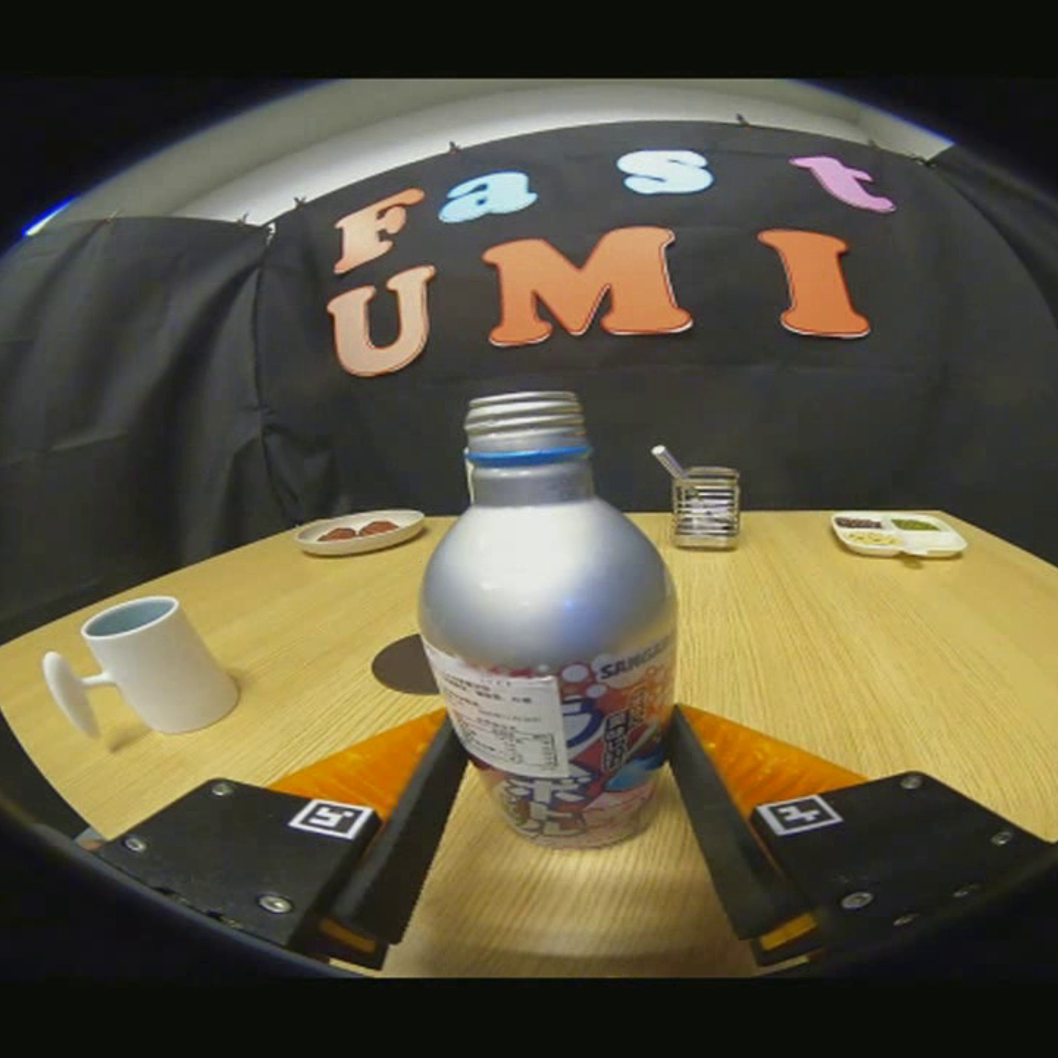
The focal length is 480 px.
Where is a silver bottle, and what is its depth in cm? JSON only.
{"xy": [547, 616], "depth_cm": 10.1}
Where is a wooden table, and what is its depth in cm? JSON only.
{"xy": [894, 660], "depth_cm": 25.6}
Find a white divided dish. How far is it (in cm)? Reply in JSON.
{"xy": [898, 532], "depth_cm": 48.3}
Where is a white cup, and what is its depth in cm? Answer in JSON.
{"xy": [163, 664], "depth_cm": 20.8}
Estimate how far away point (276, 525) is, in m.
1.050
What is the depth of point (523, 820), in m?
0.135
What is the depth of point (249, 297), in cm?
90.3
